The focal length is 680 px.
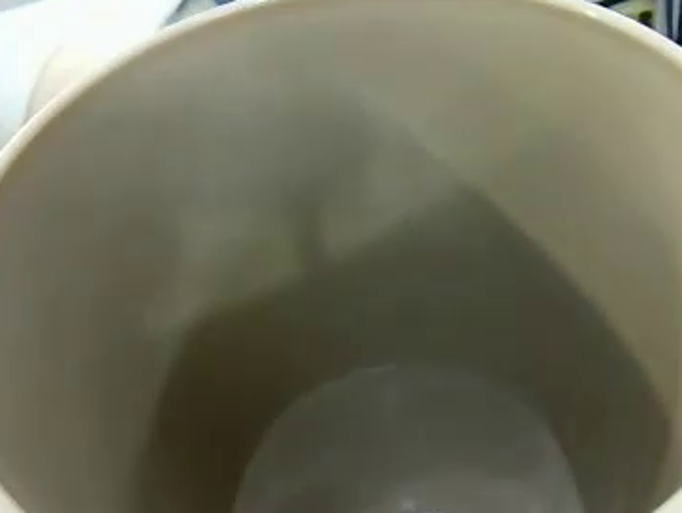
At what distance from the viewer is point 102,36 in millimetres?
988

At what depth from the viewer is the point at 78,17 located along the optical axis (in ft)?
3.545

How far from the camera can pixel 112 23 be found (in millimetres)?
1019

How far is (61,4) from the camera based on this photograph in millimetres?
1152

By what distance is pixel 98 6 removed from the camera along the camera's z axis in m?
1.095
